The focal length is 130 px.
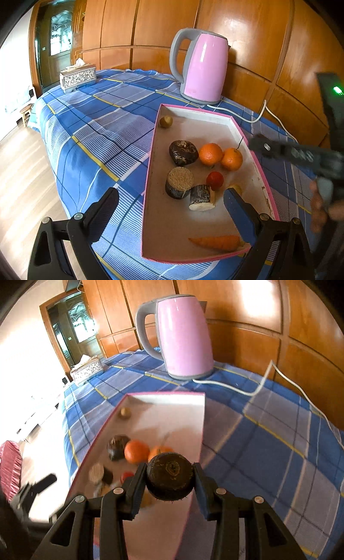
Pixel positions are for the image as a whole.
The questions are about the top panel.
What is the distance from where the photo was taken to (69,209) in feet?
0.65

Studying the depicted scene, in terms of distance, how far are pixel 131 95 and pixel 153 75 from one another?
290mm

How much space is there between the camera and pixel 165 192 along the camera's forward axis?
17.6 centimetres

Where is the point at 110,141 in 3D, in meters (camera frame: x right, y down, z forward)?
(-0.112, -0.016, 0.228)

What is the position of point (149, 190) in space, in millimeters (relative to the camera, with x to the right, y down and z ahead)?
(-29, 55, 172)

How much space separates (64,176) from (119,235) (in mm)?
176

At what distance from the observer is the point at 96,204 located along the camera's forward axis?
76mm

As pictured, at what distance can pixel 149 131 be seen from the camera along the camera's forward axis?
0.27 m

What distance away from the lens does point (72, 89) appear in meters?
0.42

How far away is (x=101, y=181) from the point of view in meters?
0.17

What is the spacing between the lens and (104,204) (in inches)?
3.10

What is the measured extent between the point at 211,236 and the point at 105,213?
0.13m

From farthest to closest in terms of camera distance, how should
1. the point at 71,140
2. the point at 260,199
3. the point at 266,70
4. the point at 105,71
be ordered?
the point at 105,71 → the point at 266,70 → the point at 71,140 → the point at 260,199

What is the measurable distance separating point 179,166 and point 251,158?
0.14 m

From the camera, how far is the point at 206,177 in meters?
0.20

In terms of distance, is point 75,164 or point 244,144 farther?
point 244,144
